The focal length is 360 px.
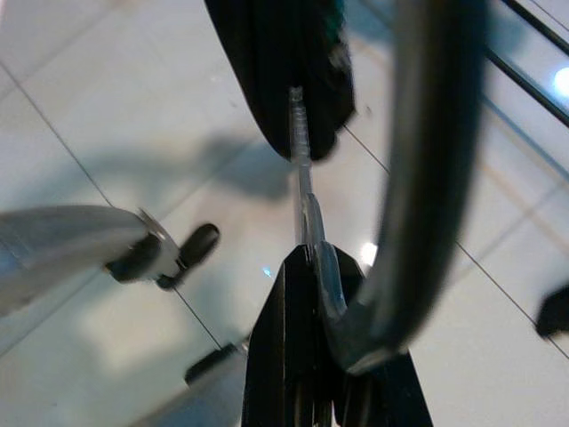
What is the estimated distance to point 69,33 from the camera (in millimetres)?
869

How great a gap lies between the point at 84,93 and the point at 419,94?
0.964 m

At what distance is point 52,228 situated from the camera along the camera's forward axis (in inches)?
13.97

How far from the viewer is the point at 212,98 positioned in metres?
0.840

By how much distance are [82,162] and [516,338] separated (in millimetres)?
997

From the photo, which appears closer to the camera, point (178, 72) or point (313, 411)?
point (313, 411)

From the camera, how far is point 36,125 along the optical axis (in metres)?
0.847

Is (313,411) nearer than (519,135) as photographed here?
Yes

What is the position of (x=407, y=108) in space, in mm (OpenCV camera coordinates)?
(19, -15, 55)

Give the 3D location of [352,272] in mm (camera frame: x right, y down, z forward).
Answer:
(15, 14, 81)

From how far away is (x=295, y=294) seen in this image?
0.077 m

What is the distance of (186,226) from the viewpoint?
2.570ft

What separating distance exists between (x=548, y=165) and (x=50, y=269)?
2.963 ft

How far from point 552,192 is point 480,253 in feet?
0.658

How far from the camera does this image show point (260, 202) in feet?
2.612

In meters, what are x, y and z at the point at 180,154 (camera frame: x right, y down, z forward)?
(-0.229, -0.123, 0.814)

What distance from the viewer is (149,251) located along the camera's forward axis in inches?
19.55

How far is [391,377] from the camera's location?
6.5 cm

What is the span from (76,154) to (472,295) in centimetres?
91.5

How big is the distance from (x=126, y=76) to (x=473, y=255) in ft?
2.842

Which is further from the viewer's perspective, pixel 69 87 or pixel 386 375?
pixel 69 87
